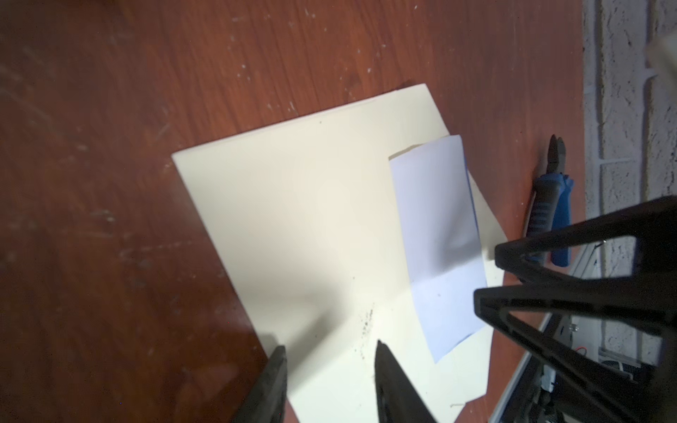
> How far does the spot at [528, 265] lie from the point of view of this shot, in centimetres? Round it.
15
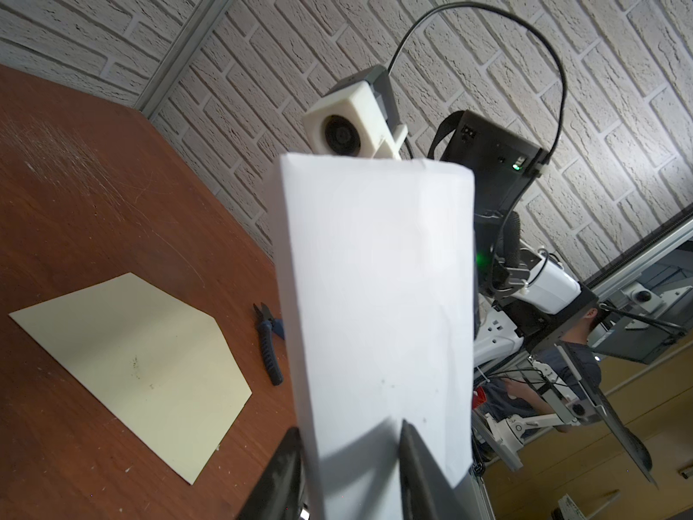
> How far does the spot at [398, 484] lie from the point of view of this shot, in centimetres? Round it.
9
